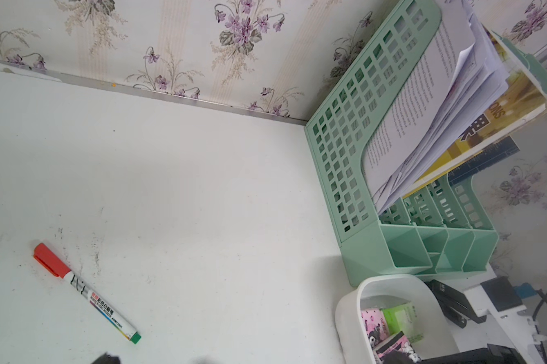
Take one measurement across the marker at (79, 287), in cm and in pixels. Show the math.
Actual size ≈ 14.2 cm
Edge pixels: (35, 247), (138, 340)
Size in pixels = √((138 - 35)² + (340 - 247)²) = 139 px
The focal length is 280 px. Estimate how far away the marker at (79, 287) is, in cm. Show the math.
Depth = focal length × actual size / size in pixels = 280 × 14.2 / 139 = 28.6 cm
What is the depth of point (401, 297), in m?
0.464
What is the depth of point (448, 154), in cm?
44.4
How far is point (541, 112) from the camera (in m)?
0.372
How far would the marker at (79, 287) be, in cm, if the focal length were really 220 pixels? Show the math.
Depth = focal length × actual size / size in pixels = 220 × 14.2 / 139 = 22.5 cm
